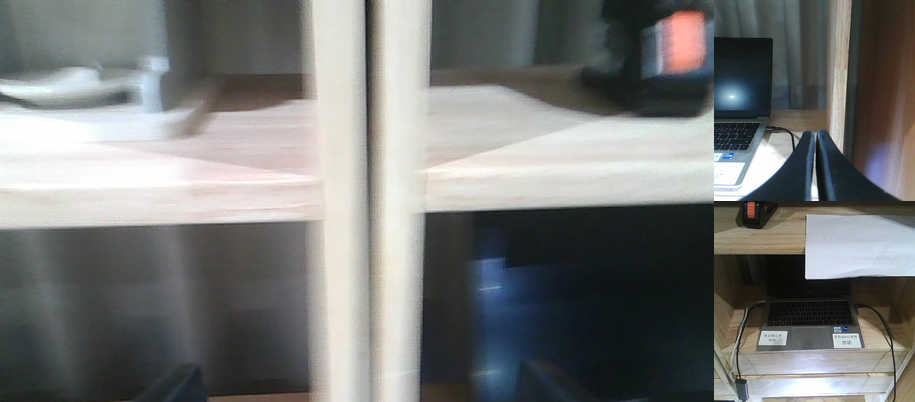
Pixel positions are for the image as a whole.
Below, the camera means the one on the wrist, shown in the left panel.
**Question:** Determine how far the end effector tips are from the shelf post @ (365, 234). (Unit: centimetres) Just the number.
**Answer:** 14.7

